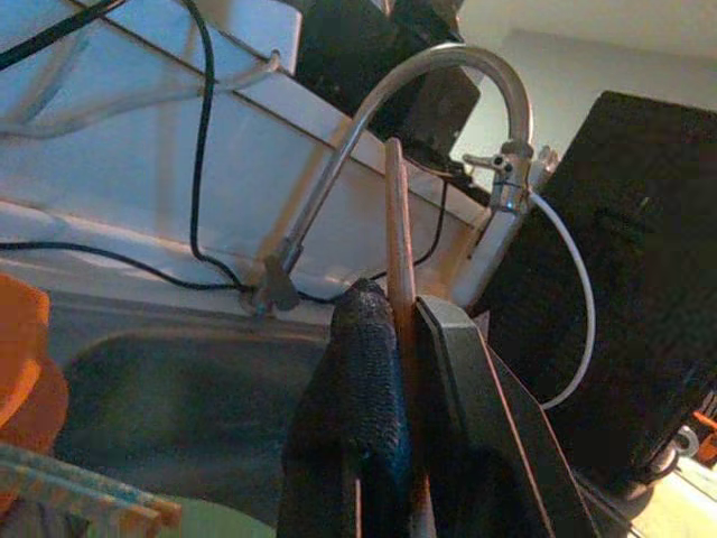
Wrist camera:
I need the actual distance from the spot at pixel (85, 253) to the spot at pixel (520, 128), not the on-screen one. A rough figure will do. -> approx 0.40 metres
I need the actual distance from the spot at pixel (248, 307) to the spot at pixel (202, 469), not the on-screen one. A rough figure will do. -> approx 0.17 metres
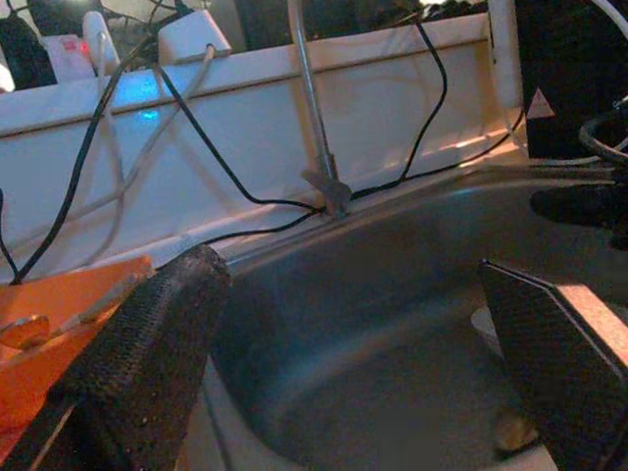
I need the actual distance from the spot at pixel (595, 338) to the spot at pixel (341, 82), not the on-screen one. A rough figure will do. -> approx 0.57 metres
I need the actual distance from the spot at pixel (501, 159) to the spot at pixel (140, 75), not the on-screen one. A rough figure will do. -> approx 0.54 metres
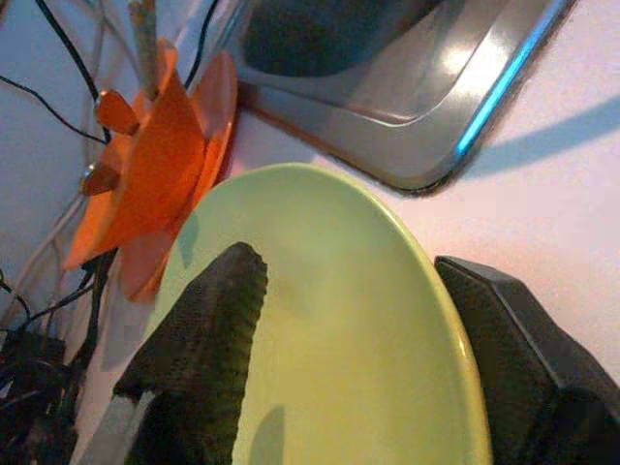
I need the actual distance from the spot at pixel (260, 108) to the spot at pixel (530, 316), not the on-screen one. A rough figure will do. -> approx 0.25 metres
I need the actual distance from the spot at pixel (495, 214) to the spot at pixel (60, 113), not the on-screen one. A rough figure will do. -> approx 0.51 metres
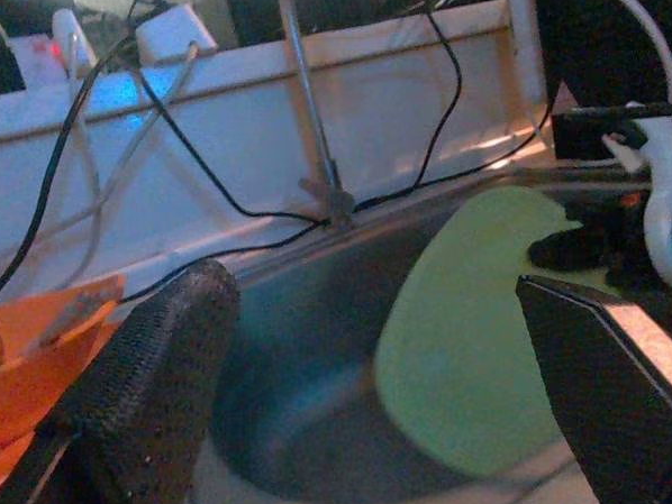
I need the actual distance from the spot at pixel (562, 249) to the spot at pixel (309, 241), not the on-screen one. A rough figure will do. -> approx 0.33 metres
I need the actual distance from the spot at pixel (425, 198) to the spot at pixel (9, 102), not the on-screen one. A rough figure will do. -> approx 0.48 metres
